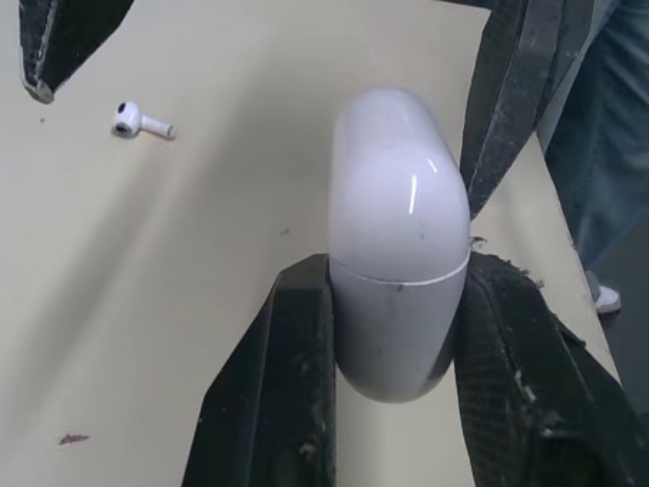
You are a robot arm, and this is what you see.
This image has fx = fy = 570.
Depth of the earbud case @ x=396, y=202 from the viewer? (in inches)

3.0in

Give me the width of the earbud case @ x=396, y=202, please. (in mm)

20mm

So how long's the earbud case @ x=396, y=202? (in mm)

50mm

